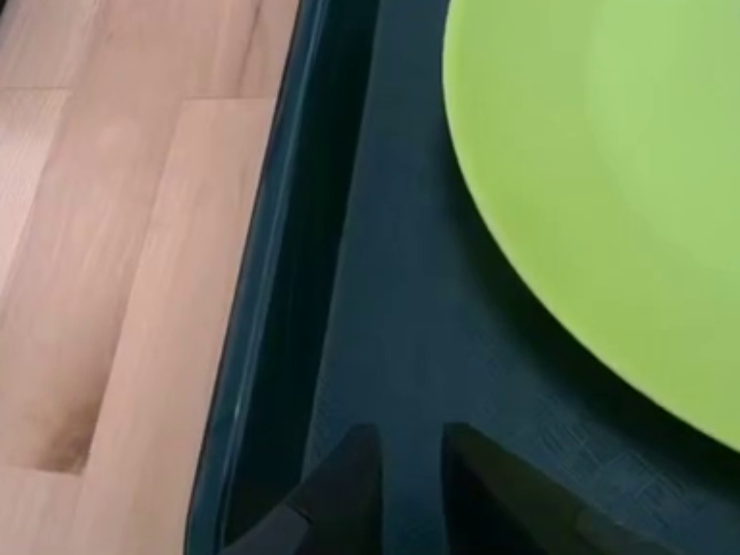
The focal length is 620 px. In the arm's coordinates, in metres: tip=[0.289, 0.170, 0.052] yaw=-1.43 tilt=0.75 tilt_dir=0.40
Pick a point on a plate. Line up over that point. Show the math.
Plate: at (712, 220)
Going straight down, the gripper lands at: (433, 478)
Error right in the picture: about 0.071 m
Error up in the picture: about 0.060 m
Picture right, in the arm's axes = (cos(yaw), sin(yaw)) = (cos(-1.43), sin(-1.43)) = (0.140, -0.990)
Picture up, in the arm's axes = (-sin(yaw), cos(yaw)) = (0.990, 0.140)
Move = error right * picture right + error up * picture up = 0.071 * (0.140, -0.990) + 0.060 * (0.990, 0.140) = (0.069, -0.062) m
Target = tip + move = (0.289, 0.170) + (0.069, -0.062) = (0.358, 0.108) m
Length of the move = sqrt(0.069^2 + (-0.062)^2) = 0.093 m
Already lined up (within 0.02 m)? 0.093 >= 0.02, so no
